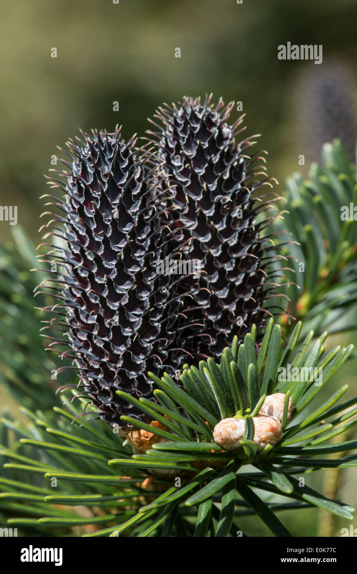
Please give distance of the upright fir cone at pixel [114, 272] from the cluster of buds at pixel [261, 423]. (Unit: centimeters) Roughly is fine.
5 cm.
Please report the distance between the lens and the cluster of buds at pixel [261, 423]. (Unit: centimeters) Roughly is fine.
18 cm.
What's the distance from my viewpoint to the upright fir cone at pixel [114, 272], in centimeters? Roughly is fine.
19 cm.
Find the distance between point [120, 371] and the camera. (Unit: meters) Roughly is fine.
0.20 m.
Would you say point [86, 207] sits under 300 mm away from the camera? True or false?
True.
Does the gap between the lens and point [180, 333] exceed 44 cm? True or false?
False.
